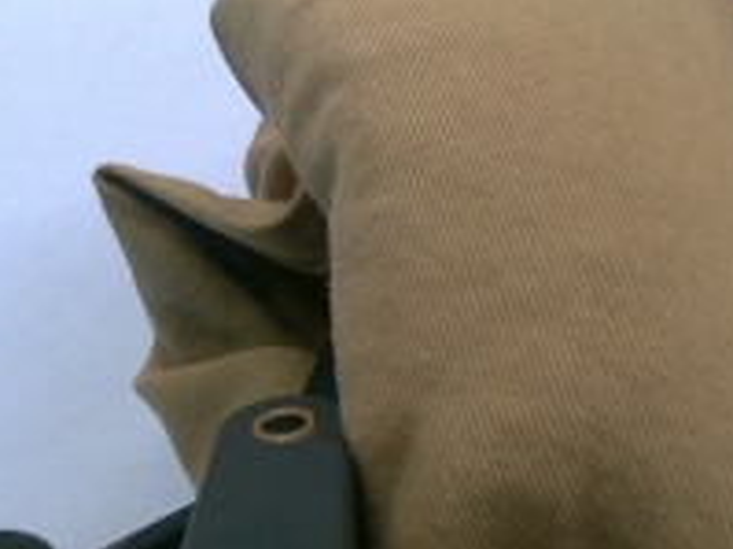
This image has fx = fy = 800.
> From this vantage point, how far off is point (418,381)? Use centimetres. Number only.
7.1
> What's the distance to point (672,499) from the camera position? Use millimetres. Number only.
58
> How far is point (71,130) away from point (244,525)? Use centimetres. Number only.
21.2
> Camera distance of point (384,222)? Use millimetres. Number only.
76
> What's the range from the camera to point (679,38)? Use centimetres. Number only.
7.7
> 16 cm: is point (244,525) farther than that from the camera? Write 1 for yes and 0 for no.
0
